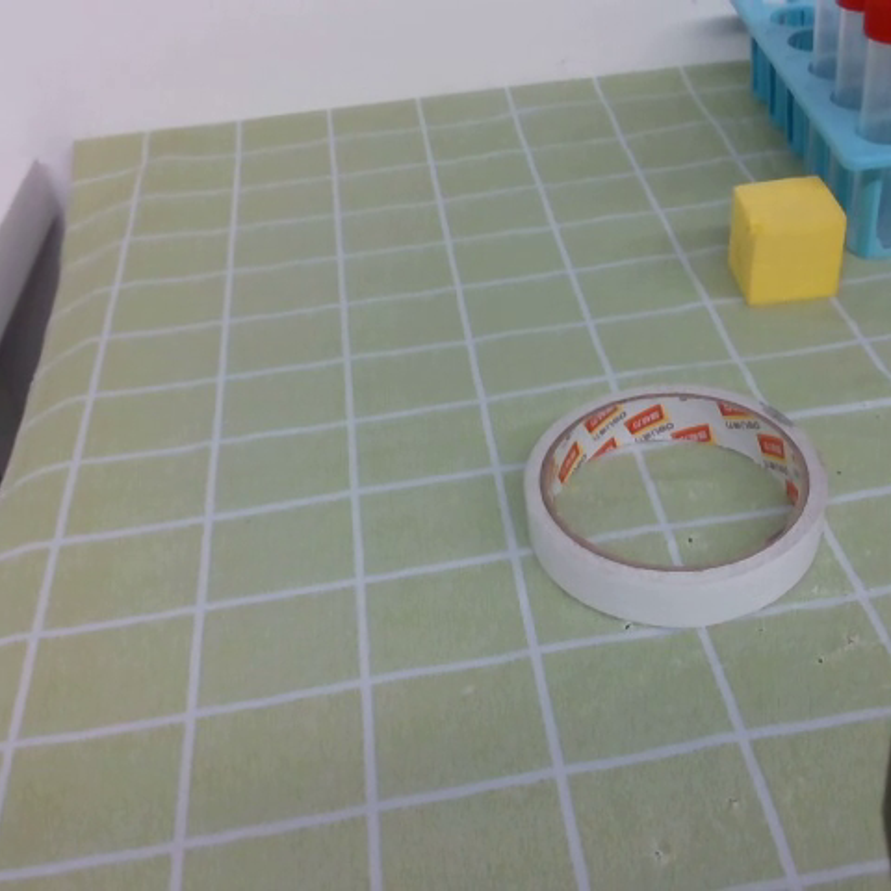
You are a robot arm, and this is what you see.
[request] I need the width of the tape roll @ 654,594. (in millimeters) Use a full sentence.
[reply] Edge to edge, the tape roll @ 654,594 spans 91mm.
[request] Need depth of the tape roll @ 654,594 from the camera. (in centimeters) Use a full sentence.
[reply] The depth of the tape roll @ 654,594 is 33.0cm.
